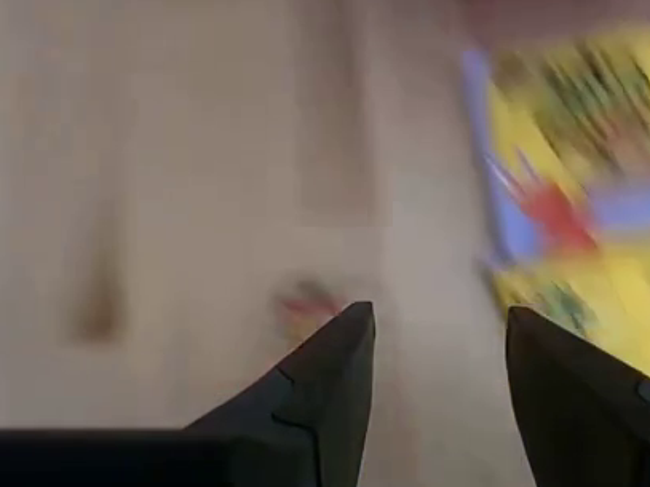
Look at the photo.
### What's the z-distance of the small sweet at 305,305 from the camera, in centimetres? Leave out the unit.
17.3

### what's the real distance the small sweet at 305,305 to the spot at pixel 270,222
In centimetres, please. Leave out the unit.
3.4

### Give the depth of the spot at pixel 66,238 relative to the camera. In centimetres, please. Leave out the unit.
20.4

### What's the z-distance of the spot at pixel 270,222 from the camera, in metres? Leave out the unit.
0.189

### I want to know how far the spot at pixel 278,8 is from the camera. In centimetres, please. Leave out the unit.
21.3

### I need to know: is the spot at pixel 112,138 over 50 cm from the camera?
No.

